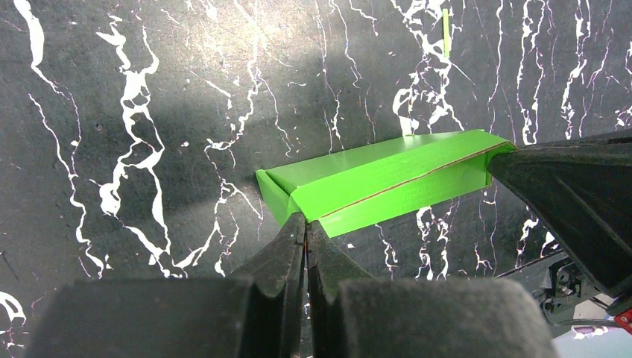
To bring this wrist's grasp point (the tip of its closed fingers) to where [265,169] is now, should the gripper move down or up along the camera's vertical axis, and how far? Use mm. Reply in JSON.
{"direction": "up", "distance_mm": 26}

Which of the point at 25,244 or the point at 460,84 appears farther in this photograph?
the point at 460,84

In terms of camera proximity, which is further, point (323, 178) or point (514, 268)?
point (514, 268)

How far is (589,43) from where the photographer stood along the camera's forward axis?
303 millimetres

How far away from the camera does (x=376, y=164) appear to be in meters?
0.162

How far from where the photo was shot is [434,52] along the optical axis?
25.0 centimetres

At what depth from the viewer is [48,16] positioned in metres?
0.168

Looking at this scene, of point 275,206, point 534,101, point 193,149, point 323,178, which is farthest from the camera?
point 534,101

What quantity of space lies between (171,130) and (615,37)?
41.6cm

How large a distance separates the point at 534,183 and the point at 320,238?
0.394ft

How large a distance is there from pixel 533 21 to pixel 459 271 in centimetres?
23.8

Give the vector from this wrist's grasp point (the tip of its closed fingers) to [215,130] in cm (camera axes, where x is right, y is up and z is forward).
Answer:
(-5.9, 5.1, 6.1)

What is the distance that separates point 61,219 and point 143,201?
0.047 m

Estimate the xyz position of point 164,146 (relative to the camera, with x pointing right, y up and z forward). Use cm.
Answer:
(-9.2, 2.2, 20.3)

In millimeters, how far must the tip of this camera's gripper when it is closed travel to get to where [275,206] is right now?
43

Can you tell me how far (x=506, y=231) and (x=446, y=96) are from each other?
6.59 inches

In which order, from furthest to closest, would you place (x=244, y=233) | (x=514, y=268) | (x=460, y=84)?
(x=514, y=268), (x=460, y=84), (x=244, y=233)

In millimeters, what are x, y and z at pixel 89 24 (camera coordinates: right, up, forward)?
(-121, 86, 174)

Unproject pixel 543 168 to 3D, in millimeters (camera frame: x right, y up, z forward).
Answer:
(111, 7, 151)

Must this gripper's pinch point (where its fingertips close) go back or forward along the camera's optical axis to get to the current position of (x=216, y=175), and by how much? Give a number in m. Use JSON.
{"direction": "forward", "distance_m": 0.069}

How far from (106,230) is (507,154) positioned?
241mm

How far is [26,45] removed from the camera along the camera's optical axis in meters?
0.168

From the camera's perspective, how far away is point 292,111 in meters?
0.225

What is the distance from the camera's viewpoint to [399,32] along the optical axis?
0.236m

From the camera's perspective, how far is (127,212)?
20.5 centimetres

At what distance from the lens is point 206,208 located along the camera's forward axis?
0.728 feet

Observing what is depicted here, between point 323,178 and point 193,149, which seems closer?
point 323,178
